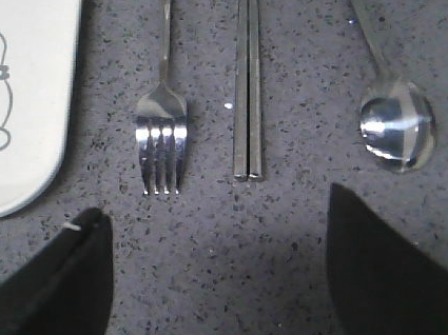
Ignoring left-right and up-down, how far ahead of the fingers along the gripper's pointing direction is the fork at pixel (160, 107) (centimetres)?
13.9 centimetres.

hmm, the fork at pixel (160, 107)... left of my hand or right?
Left.

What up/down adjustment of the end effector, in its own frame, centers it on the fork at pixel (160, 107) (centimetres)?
Down by 2.2 centimetres.

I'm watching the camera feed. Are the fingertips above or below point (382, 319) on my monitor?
Above.

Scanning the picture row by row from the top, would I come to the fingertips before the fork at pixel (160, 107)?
No.

